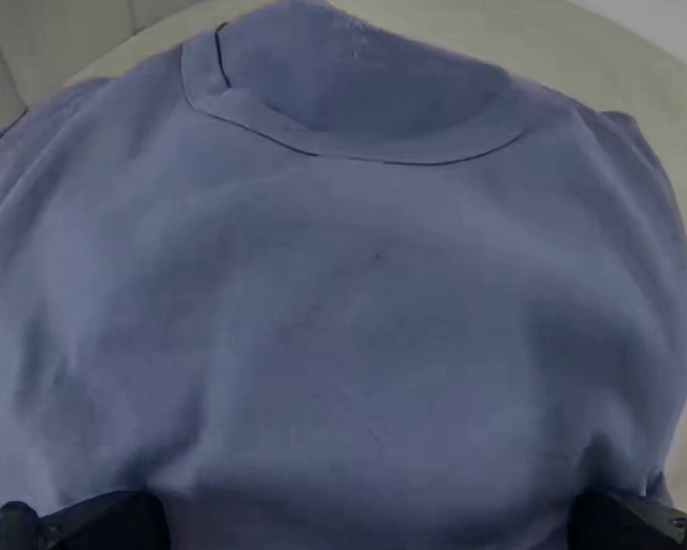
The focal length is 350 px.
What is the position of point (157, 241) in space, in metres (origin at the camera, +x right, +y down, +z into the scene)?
(-0.083, -0.017, 0.146)

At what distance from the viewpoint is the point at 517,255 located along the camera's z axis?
141 mm

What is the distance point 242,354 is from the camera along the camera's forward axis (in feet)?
0.422

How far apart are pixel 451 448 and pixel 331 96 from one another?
7.39 inches

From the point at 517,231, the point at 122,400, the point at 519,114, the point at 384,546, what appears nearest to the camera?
the point at 384,546

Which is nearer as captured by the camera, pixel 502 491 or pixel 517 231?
pixel 502 491

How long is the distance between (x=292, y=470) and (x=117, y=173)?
6.77 inches

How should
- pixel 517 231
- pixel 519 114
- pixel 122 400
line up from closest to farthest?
pixel 122 400
pixel 517 231
pixel 519 114

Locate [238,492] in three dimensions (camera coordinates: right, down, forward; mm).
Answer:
(-40, 78, 110)

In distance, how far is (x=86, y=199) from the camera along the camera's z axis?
16.0 centimetres

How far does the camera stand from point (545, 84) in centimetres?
18.4

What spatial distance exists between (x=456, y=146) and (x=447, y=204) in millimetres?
45

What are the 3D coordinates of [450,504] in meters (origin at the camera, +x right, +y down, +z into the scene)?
(0.038, 0.082, 0.105)

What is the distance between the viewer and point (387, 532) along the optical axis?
0.103m

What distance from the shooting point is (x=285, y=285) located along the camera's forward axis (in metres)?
0.138

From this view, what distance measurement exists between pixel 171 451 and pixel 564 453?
0.158 metres

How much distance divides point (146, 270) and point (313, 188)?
82 millimetres

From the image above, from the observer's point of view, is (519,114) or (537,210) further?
(519,114)

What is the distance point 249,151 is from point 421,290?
10.7cm

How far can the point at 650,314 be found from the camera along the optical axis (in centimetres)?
13.0

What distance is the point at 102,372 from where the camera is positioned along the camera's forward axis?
12.7 cm

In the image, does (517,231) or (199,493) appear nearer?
(199,493)

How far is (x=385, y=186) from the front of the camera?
0.156 m
